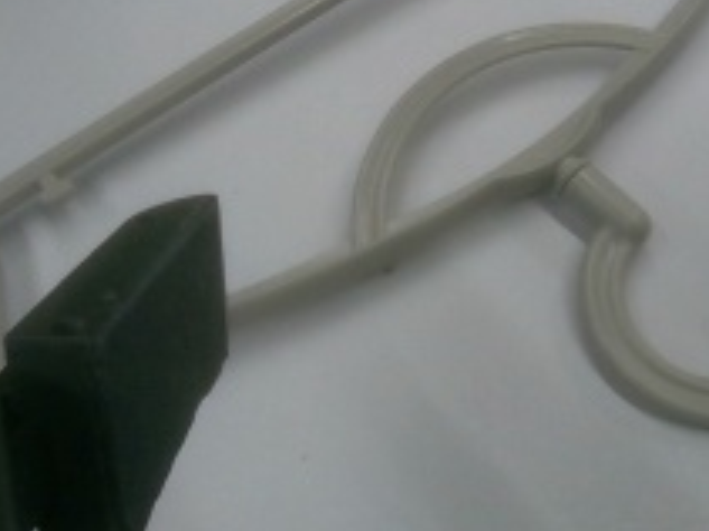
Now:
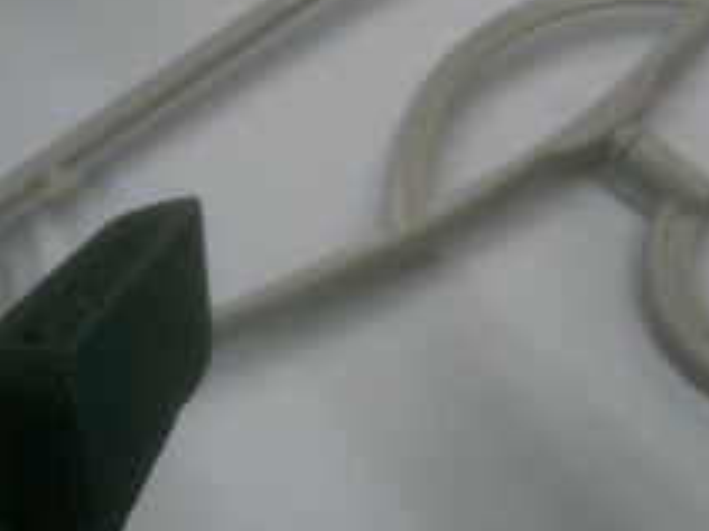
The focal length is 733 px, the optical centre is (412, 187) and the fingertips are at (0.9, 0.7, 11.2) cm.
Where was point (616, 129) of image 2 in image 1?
[562, 160]
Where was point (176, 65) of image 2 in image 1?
[164, 84]
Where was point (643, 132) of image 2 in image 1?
[585, 164]
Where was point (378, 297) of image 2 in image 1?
[341, 304]
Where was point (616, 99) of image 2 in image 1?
[564, 132]
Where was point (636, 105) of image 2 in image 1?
[581, 139]
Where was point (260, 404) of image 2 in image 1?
[230, 398]
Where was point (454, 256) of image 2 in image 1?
[411, 270]
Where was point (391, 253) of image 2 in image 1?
[355, 265]
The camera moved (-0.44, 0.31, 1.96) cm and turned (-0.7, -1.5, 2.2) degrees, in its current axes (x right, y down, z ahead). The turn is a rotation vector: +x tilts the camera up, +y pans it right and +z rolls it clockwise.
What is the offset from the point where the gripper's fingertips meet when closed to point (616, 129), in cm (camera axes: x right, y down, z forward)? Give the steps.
In image 1: (562, 160)
Lens distortion: small
Without the rotation = (562, 160) rotated by (0.7, 1.5, -2.2) degrees = (581, 145)
Disparity in x = 581 - 616 = -35 px
Pixels from centre = 581 - 412 = 169 px
Depth = (focal length * move right - pixels from centre * move ahead) / disparity = (733 * (-0.44) - 169 * 1.96) / (-35) = (-322.52 - 331.24) / (-35) = -653.76 / (-35) = 18.7 cm
Right of the camera = (x - centre x) * depth / focal length = (616 - 412) * 18.7 / 733 = 5.2 cm
Down from the camera = (y - centre y) * depth / focal length = (129 - 187) * 18.7 / 733 = -1.5 cm
From the fingertips = (right, down, depth) - fingertips = (5.2, -1.5, 18.7) - (0.9, 0.7, 11.2) = (4.3, -2.2, 7.5) cm
Between the fingers? no
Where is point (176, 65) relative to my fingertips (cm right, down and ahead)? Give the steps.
In image 1: (164, 84)
Lens distortion: small
Without the rotation = (164, 84) rotated by (0.7, 1.5, -2.2) degrees = (181, 85)
Disparity in y = 85 - 65 = 20 px
Pixels from centre = 85 - 187 = -102 px
Depth = (focal length * move down - pixels from centre * move ahead) / disparity = (733 * 0.31 - (-102) * 1.96) / 20 = (227.23 - (-199.92)) / 20 = 427.15 / 20 = 21.4 cm
Right of the camera = (x - centre x) * depth / focal length = (176 - 412) * 21.4 / 733 = -6.9 cm
Down from the camera = (y - centre y) * depth / focal length = (65 - 187) * 21.4 / 733 = -3.6 cm
From the fingertips = (right, down, depth) - fingertips = (-6.9, -3.6, 21.4) - (0.9, 0.7, 11.2) = (-7.8, -4.3, 10.2) cm
Between the fingers? no
